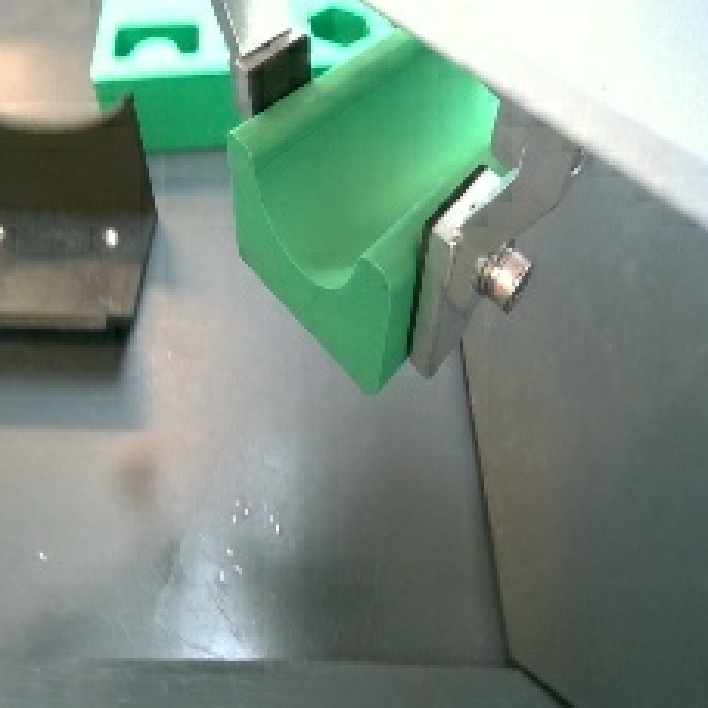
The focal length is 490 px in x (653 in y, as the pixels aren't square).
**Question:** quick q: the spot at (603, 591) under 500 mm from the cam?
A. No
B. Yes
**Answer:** B

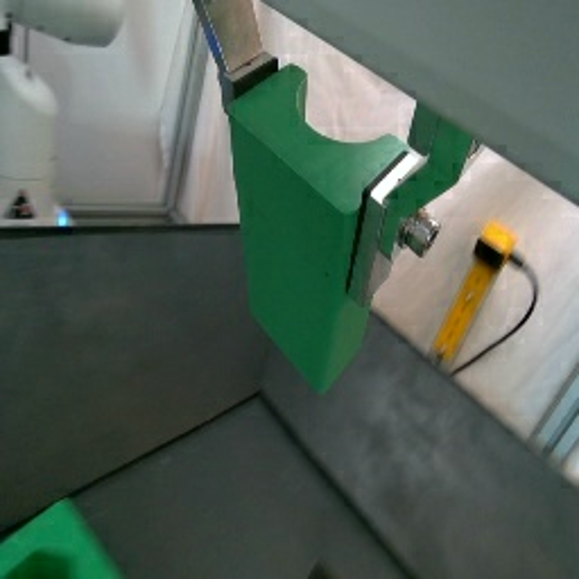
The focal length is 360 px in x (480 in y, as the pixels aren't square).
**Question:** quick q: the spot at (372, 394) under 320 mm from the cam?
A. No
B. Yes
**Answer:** A

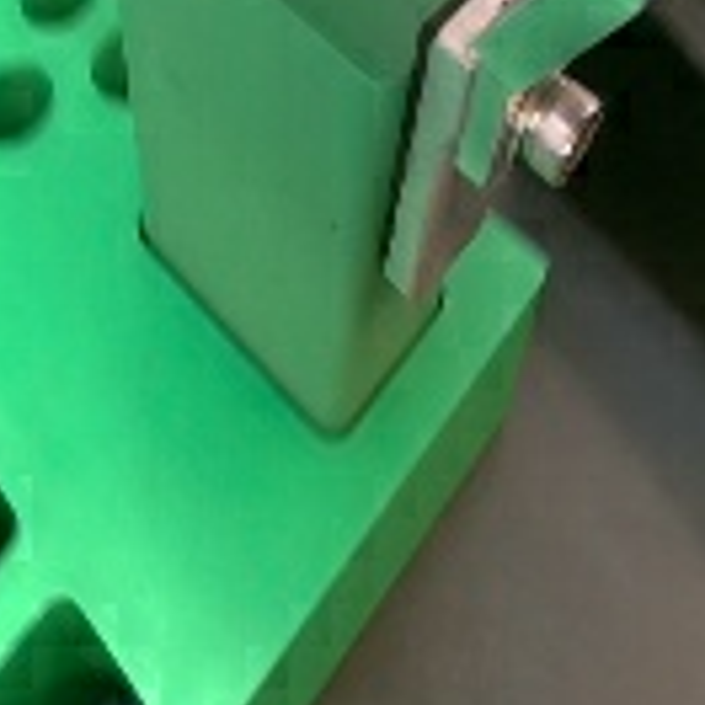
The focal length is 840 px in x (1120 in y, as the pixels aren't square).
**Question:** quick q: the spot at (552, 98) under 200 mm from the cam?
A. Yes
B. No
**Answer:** A

